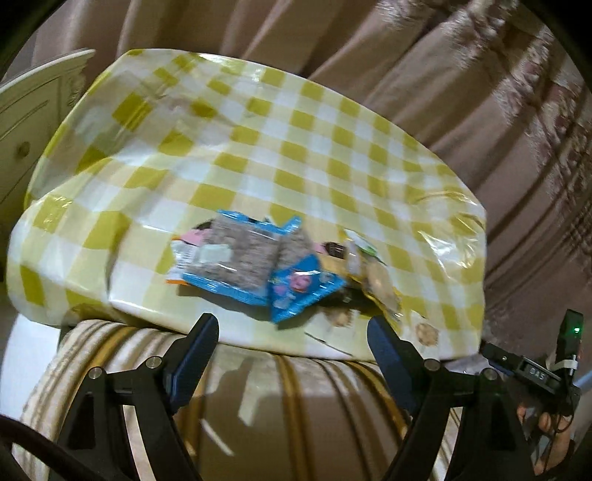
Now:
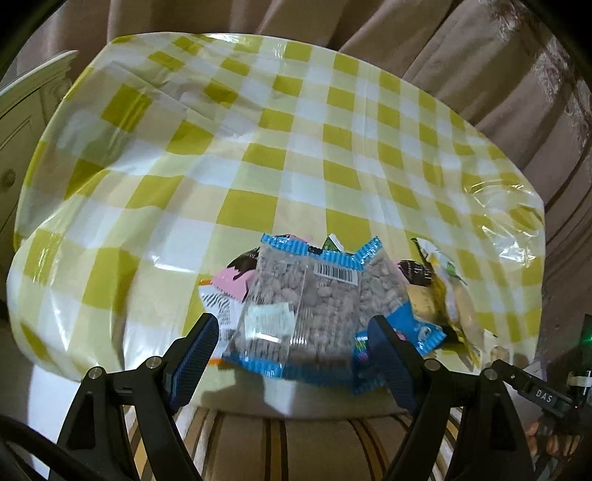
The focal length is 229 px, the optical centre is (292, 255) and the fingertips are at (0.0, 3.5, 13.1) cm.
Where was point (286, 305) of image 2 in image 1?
[227, 245]
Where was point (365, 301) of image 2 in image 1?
[284, 255]
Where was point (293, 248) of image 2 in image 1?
[237, 217]
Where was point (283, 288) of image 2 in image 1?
[226, 236]
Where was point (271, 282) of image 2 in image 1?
[219, 232]
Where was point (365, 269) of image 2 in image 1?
[287, 236]
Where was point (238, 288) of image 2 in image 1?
[197, 238]
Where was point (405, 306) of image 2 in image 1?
[312, 258]
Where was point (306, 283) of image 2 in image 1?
[242, 236]
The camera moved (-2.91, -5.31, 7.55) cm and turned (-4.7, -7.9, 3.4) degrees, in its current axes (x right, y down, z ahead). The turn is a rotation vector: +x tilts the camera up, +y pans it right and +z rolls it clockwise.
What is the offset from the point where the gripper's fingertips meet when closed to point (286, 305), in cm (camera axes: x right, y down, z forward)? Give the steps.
Match in image 1: (227, 245)
Lens distortion: small
Without the rotation = (227, 245) rotated by (4.7, 7.9, -3.4) degrees = (259, 229)
Parallax in y = 229 - 305 = -76 px
Pixels from centre = 229 - 255 = -26 px
Depth = (focal length * move down - pixels from centre * move ahead) / parallax = (229 * (-5.31) - (-26) * 7.55) / (-76) = (-1215.99 - (-196.3)) / (-76) = -1019.69 / (-76) = 13.4 cm
Right of the camera = (x - centre x) * depth / focal length = (286 - 292) * 13.4 / 229 = -0.4 cm
Down from the camera = (y - centre y) * depth / focal length = (305 - 255) * 13.4 / 229 = 2.9 cm
From the fingertips = (right, down, depth) - fingertips = (-0.4, 2.9, 13.4) - (0.0, 3.5, 13.1) = (-0.4, -0.6, 0.3) cm
Between the fingers? yes
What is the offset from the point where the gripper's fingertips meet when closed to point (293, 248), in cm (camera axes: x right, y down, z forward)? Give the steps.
Match in image 1: (237, 217)
Lens distortion: small
Without the rotation = (237, 217) rotated by (4.7, 7.9, -3.4) degrees = (266, 201)
Parallax in y = 201 - 248 = -47 px
Pixels from centre = 201 - 255 = -54 px
Depth = (focal length * move down - pixels from centre * move ahead) / parallax = (229 * (-5.31) - (-54) * 7.55) / (-47) = (-1215.99 - (-407.7)) / (-47) = -808.29 / (-47) = 17.2 cm
Right of the camera = (x - centre x) * depth / focal length = (293 - 292) * 17.2 / 229 = 0.1 cm
Down from the camera = (y - centre y) * depth / focal length = (248 - 255) * 17.2 / 229 = -0.5 cm
From the fingertips = (right, down, depth) - fingertips = (0.1, -0.5, 17.2) - (0.0, 3.5, 13.1) = (0.1, -4.0, 4.1) cm
Between the fingers? no
